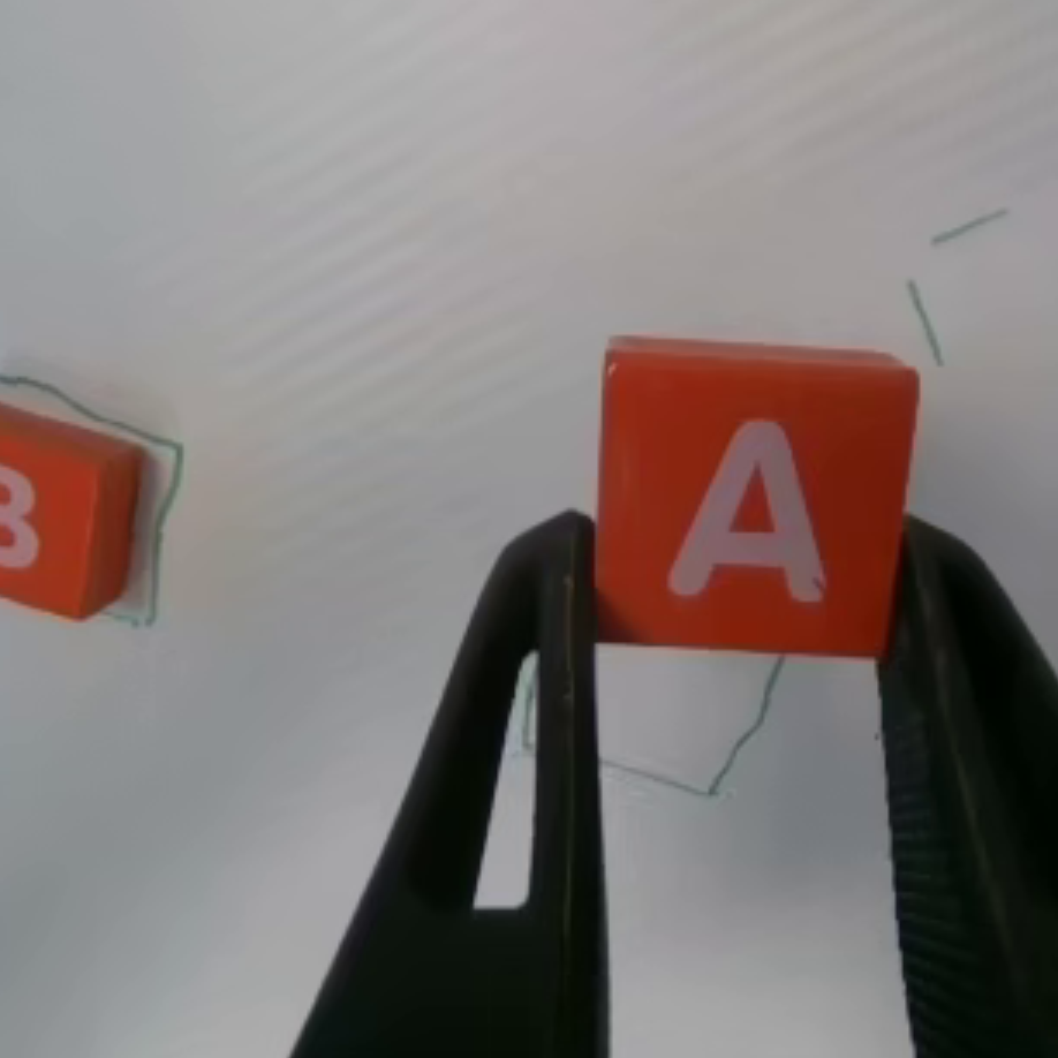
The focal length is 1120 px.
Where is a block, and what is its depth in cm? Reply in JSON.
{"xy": [758, 433], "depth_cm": 10.6}
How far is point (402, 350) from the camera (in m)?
0.187
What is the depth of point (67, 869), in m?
0.225
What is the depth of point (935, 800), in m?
0.092
